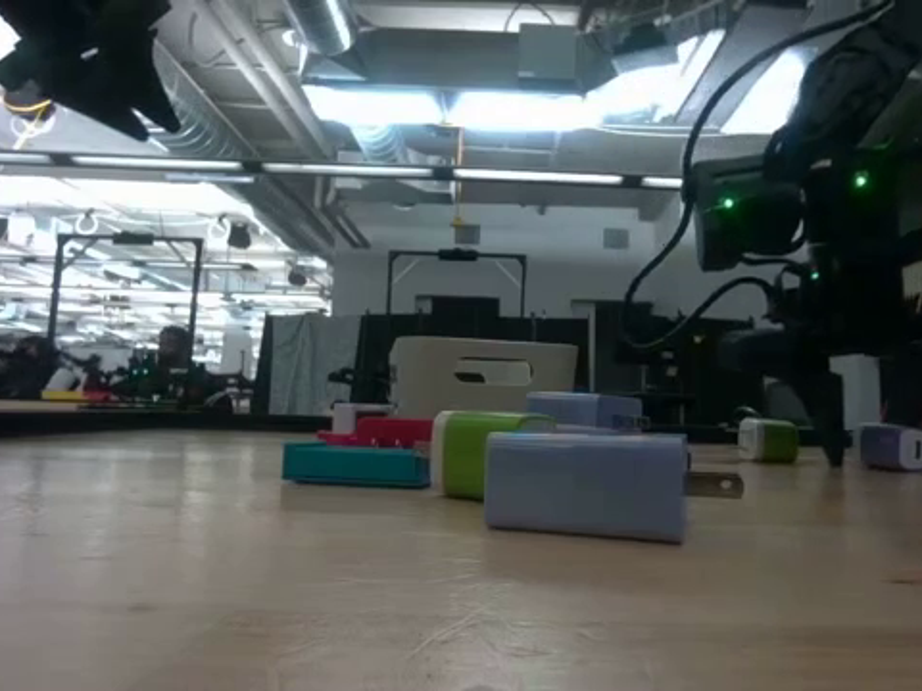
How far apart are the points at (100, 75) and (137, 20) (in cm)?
6.2
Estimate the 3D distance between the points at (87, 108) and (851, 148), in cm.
59.6
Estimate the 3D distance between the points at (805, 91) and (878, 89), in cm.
4.4
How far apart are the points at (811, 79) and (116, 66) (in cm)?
49.3
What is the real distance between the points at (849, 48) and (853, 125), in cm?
5.3
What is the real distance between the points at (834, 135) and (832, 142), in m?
0.008
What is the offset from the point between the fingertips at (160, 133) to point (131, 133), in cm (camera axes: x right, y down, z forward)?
-2.5, 0.0, 0.0
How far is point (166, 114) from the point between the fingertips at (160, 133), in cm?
3.3
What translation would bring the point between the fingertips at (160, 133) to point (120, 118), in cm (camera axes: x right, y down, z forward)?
-3.1, -1.1, -0.6
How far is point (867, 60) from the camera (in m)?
0.412
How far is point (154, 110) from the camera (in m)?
0.509
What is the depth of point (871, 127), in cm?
40.8
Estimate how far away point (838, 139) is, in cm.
41.6
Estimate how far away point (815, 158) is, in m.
0.451
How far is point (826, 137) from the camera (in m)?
0.418
